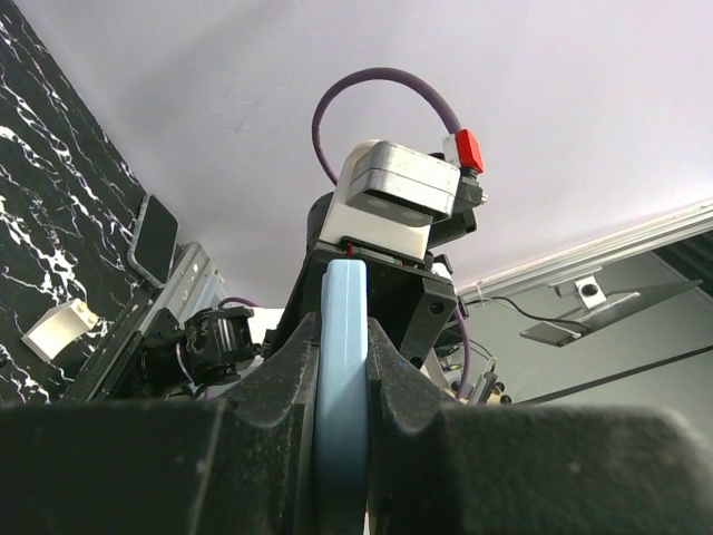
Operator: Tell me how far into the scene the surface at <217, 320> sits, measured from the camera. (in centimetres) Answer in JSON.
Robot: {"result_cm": 50.4}
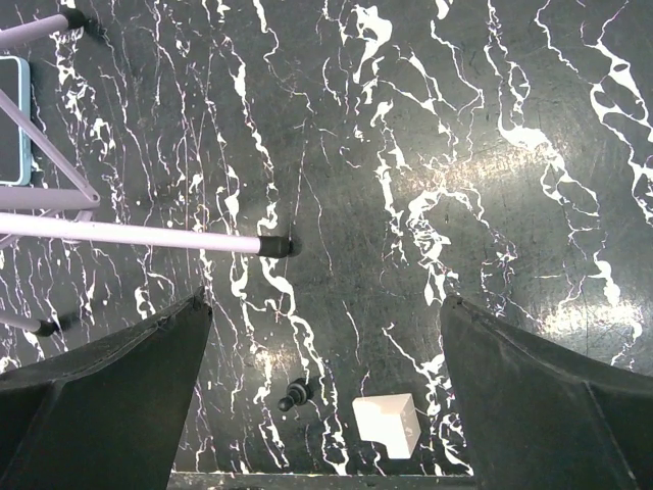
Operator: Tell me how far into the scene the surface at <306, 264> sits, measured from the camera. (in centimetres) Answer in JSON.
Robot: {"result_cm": 34.1}
